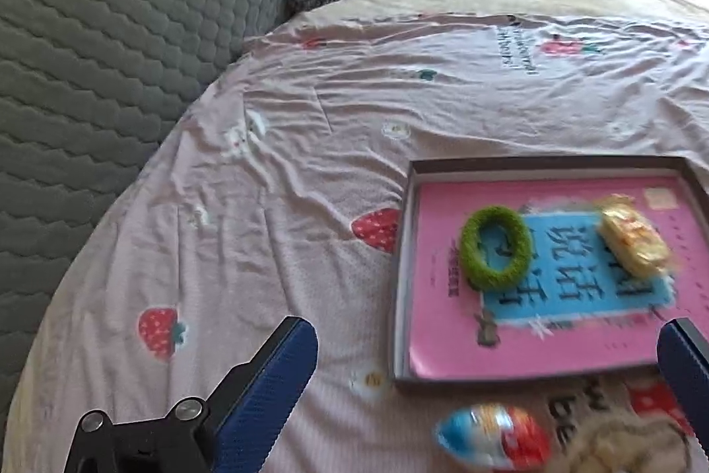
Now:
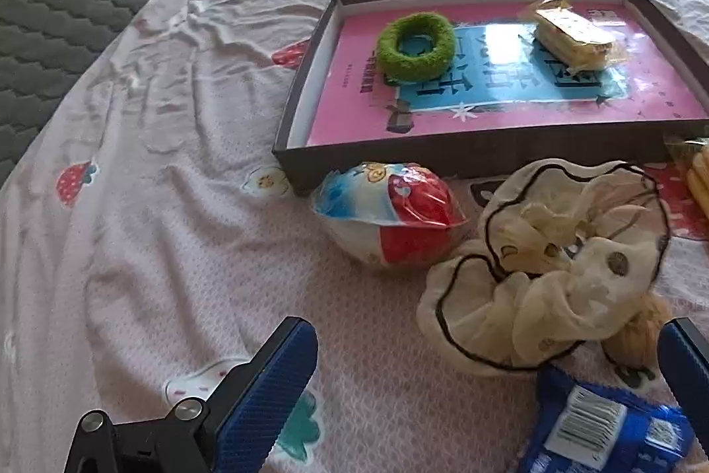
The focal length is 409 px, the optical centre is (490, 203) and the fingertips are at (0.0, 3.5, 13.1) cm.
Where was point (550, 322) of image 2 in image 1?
out of view
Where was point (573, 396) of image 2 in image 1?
out of view
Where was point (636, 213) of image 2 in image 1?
[669, 457]
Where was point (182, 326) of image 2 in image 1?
out of view
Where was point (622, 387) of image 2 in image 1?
out of view
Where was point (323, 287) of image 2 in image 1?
out of view
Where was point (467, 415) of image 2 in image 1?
out of view
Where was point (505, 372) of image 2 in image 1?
out of view
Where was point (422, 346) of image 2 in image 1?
out of view
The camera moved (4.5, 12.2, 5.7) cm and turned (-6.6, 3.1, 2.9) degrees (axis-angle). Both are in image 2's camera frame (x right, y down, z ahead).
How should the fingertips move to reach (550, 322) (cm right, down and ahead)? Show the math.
Match in image 1: out of view, so can't triangulate
Depth by eye ≈ 13.4 cm
Right of the camera ≈ 2.0 cm
Down from the camera ≈ 4.1 cm
Offset = (right, down, depth) − fingertips = (2.0, 4.1, 13.4) − (0.0, 3.5, 13.1) = (2.0, 0.6, 0.3) cm
Between the fingers? maybe
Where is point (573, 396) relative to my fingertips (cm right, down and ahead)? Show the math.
Match in image 1: out of view, so can't triangulate
Depth by eye ≈ 13.6 cm
Right of the camera ≈ 3.1 cm
Down from the camera ≈ 7.1 cm
Offset = (right, down, depth) − fingertips = (3.1, 7.1, 13.6) − (0.0, 3.5, 13.1) = (3.1, 3.6, 0.5) cm
Between the fingers? no
